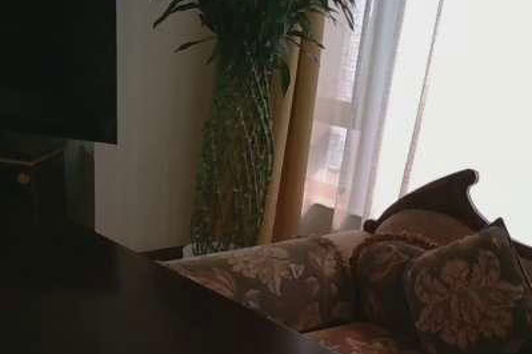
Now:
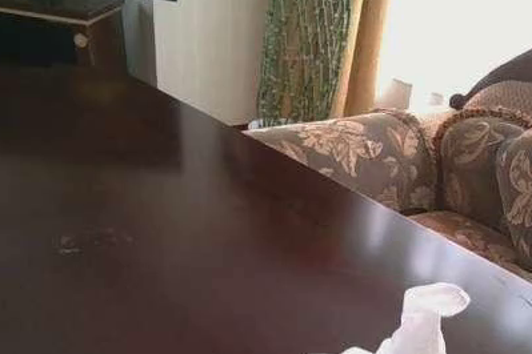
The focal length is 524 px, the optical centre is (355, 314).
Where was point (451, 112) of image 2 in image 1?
[364, 236]
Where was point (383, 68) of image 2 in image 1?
[305, 199]
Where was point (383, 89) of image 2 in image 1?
[308, 215]
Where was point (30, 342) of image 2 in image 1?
out of view
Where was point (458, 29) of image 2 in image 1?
[369, 165]
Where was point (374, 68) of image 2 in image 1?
[298, 197]
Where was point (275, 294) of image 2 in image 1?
out of view
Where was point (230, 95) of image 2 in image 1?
[165, 221]
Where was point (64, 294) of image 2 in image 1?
out of view
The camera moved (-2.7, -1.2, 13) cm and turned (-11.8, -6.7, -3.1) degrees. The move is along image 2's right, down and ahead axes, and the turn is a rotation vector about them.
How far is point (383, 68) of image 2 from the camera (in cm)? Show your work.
In image 1: (305, 199)
Lens distortion: small
Without the rotation = (305, 199) rotated by (11.8, 6.7, 3.1) degrees = (375, 78)
Parallax in y = 78 − 68 = 10 px
Pixels from centre = 78 − 314 = -236 px
Depth = (focal length × move down − pixels from centre × move ahead) / parallax = (524 × (-1.2) − (-236) × 13) / 10 = (-628.8 − (-3068)) / 10 = 2439.2 / 10 = 243.9 cm
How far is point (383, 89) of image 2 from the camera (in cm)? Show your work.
In image 1: (308, 215)
Lens distortion: small
Without the rotation = (308, 215) rotated by (11.8, 6.7, 3.1) degrees = (377, 97)
Parallax in y = 97 − 89 = 8 px, too small to triangulate
Depth ≈ 255.1 cm
